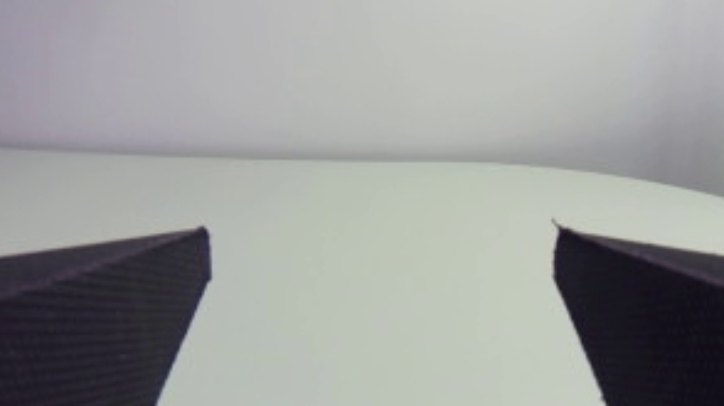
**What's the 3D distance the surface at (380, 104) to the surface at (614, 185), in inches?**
13.5

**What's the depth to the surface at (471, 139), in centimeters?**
80.7

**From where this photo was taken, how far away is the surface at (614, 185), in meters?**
0.690

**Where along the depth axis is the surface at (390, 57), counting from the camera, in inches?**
29.8

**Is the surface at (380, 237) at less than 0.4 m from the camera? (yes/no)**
no

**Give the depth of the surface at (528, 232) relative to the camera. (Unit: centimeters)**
56.8

